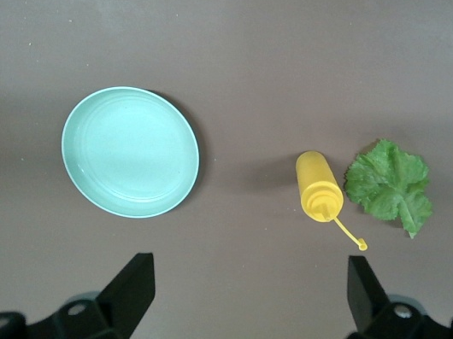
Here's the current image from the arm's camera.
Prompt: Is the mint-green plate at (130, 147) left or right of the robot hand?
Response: left

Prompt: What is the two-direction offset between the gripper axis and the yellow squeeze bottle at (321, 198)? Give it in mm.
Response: right: 63 mm, down: 24 mm

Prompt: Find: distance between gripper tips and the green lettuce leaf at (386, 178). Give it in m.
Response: 0.380 m

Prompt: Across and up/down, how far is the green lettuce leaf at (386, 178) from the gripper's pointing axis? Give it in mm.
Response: right: 182 mm, down: 34 mm

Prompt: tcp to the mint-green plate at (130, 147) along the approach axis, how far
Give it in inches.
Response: 13.1 in

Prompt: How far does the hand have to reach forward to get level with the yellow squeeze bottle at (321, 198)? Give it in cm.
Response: 19.3 cm

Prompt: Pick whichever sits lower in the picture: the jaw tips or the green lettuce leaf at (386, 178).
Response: the jaw tips

